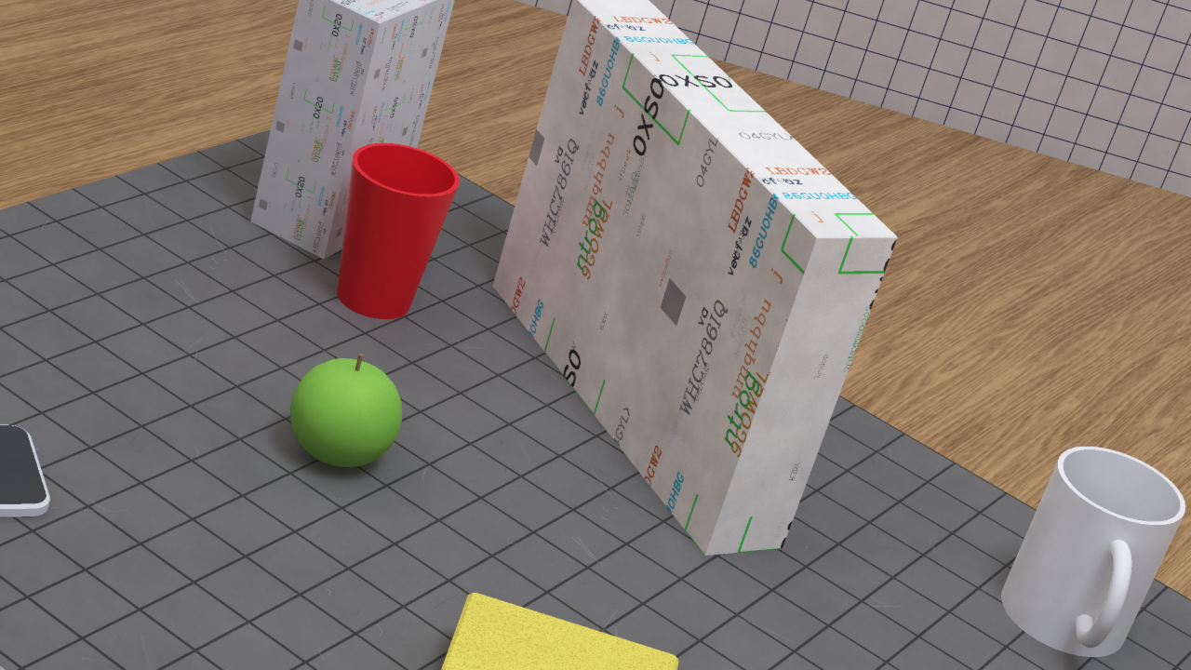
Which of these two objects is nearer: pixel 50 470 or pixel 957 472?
pixel 50 470

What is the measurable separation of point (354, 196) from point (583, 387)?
0.602ft

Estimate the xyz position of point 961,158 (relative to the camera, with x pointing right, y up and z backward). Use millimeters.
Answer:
(584, 281, -3753)

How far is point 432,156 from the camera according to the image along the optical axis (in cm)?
147.5

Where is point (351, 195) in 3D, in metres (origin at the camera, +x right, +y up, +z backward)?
(-0.150, 0.085, -1.446)

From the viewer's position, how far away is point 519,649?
1.169 m

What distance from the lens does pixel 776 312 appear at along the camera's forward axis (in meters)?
1.275

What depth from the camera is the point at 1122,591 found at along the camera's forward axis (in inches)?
50.94

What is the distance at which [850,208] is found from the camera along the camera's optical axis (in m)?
1.284

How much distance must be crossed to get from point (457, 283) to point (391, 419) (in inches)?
10.01

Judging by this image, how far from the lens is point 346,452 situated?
1.296 m

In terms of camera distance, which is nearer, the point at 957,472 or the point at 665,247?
the point at 665,247

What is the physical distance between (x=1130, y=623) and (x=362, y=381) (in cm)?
46.5

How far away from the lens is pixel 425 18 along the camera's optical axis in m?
1.495

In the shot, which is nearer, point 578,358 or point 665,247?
point 665,247

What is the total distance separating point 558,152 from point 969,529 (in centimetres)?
34.5

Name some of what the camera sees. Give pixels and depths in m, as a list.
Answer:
- box [689, 272]: 1.348 m

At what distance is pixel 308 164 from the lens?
1501mm
